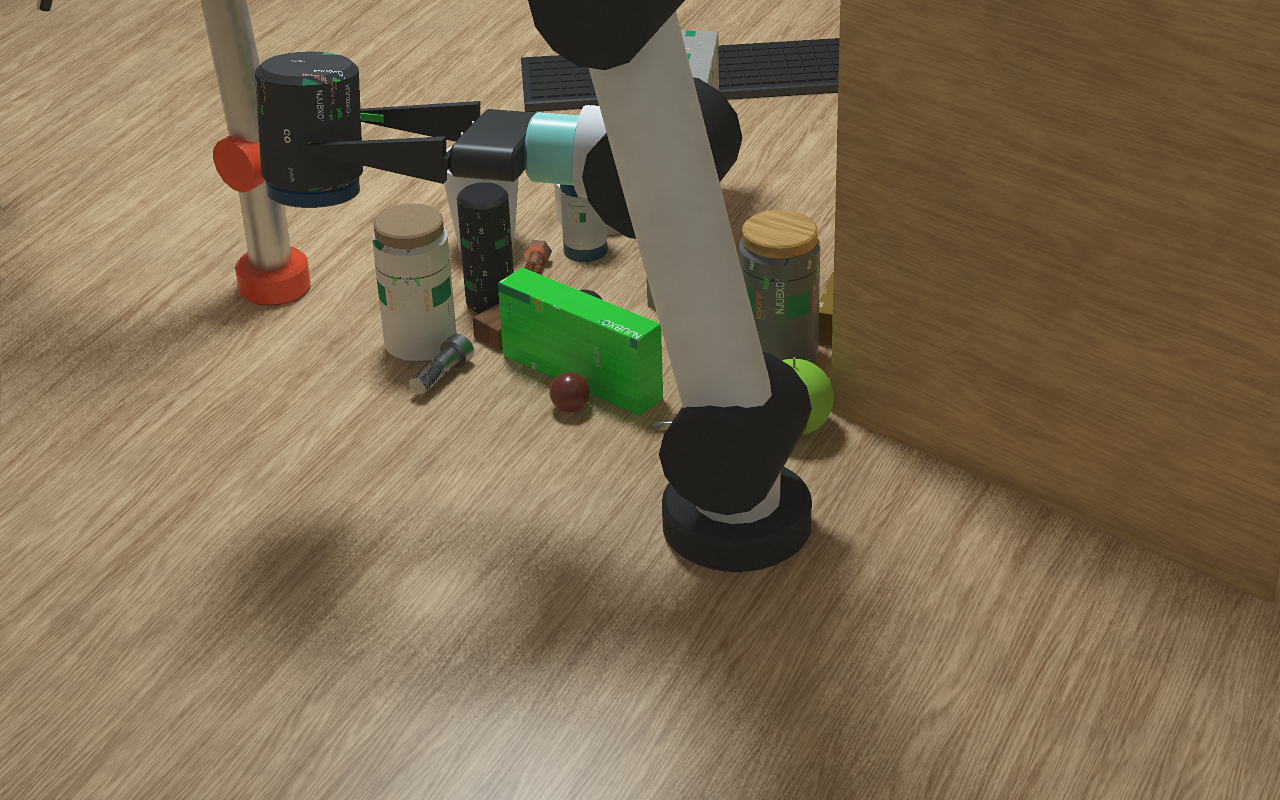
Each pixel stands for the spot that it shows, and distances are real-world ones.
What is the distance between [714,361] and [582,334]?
314 millimetres

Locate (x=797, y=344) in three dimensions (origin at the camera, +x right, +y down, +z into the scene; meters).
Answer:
(0.156, -0.055, 2.150)

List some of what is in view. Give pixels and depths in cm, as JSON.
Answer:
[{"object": "can", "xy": [484, 242], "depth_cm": 223.2}, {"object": "jar", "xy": [413, 281], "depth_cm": 215.5}]

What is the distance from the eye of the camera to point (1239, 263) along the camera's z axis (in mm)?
1728

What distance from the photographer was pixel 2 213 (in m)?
2.499

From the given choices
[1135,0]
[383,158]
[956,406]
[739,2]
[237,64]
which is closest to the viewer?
[1135,0]

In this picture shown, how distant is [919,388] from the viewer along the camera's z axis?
2.026 m

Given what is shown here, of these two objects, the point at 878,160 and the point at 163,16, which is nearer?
the point at 878,160

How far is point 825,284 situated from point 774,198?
19.5 centimetres

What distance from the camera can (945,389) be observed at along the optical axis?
2005 mm

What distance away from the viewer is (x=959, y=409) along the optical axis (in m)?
2.005

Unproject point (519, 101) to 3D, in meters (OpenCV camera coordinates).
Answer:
(-0.150, -0.370, 2.695)

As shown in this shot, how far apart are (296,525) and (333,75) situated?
0.421 metres

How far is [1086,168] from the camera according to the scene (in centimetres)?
178.4

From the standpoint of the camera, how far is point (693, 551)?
192.2 centimetres

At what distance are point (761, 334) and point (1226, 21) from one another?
64.1cm

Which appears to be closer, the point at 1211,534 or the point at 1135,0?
the point at 1135,0

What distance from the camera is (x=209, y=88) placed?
275.1 cm
